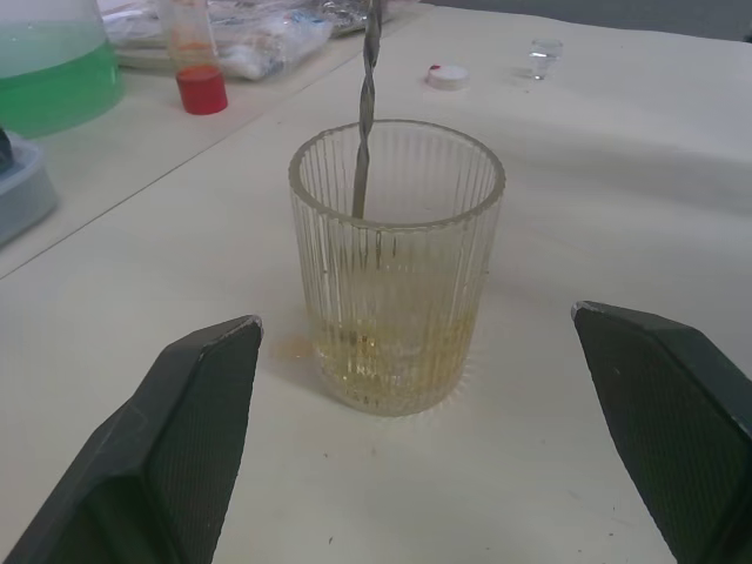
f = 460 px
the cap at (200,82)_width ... 36mm
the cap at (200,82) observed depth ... 369mm
